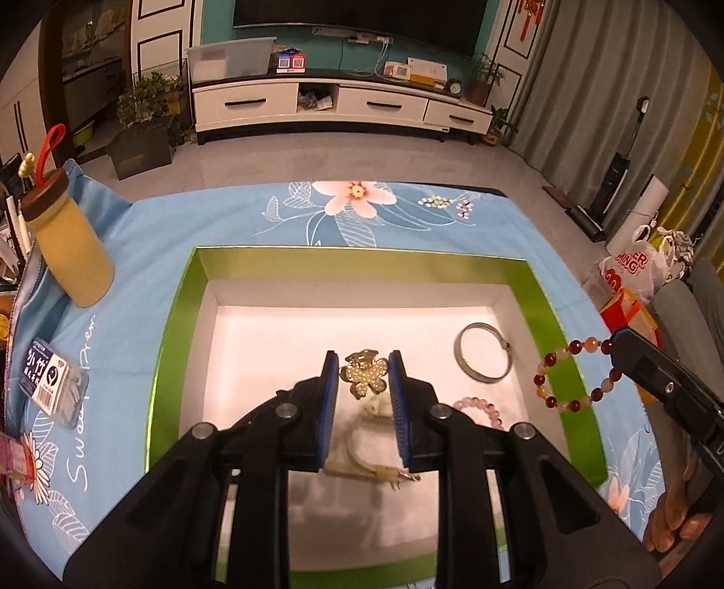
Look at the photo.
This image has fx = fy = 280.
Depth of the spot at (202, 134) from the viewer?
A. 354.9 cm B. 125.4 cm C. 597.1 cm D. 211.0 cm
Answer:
B.
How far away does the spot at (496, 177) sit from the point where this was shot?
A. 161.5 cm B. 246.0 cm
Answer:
A.
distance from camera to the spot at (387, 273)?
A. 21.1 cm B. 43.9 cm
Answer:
A.
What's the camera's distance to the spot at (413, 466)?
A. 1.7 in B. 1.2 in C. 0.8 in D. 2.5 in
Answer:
D.
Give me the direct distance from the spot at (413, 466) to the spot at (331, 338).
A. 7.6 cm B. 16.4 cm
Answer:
B.
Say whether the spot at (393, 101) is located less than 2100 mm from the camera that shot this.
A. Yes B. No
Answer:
A.
